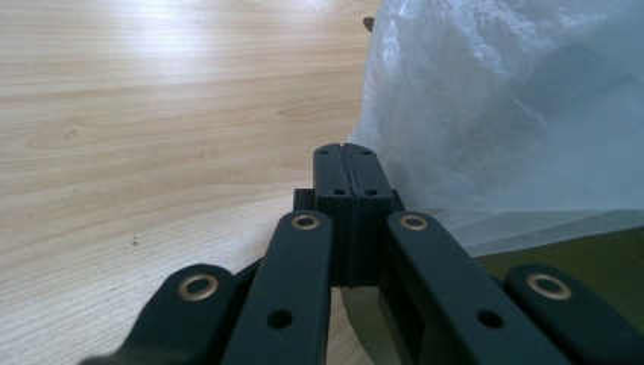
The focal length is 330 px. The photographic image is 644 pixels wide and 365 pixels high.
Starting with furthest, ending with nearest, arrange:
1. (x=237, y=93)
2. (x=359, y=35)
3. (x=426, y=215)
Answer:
1. (x=359, y=35)
2. (x=237, y=93)
3. (x=426, y=215)

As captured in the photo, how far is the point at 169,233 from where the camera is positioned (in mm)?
208

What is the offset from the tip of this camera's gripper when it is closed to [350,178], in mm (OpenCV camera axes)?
(4, 3, -8)

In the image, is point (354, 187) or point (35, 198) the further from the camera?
point (35, 198)

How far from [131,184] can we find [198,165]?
4.6 cm

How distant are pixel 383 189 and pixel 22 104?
0.257 m

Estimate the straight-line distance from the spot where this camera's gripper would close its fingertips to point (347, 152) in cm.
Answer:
1.9

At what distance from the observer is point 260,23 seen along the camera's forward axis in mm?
370

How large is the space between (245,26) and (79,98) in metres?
0.186

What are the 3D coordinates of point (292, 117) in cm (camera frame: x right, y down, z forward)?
(-2.7, -6.0, 30.5)

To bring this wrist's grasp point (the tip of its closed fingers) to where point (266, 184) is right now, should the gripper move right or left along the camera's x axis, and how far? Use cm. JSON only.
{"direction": "left", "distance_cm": 4.8}

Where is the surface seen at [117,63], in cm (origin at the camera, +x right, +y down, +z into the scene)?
(-16.6, -9.7, 26.6)

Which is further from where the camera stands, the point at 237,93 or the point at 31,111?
the point at 237,93

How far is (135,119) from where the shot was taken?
245mm

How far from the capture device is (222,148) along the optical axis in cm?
25.8

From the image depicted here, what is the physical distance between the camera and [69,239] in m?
0.186

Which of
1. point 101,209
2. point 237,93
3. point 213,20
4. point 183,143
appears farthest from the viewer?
point 213,20

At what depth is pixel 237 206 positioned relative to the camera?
0.775ft

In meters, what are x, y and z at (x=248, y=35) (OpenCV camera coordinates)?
(-0.078, -0.156, 0.350)

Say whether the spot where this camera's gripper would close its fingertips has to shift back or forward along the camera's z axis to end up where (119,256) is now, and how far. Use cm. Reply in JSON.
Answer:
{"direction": "forward", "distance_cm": 8.3}

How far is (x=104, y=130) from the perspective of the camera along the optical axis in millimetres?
230

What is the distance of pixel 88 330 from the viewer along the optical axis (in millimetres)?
167

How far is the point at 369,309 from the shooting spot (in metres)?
0.208

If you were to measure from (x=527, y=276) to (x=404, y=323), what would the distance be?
0.028 m

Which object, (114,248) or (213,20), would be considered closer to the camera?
(114,248)

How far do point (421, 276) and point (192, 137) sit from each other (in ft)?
0.761

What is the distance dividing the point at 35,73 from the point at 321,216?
270mm
